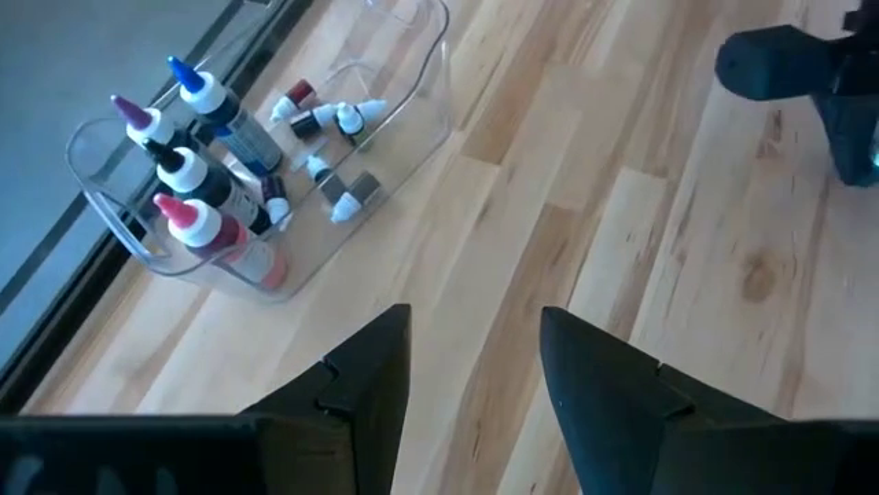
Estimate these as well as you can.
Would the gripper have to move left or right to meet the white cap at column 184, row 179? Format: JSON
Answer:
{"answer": "left"}
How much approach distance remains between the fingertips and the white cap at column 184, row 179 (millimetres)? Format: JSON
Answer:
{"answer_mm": 195}
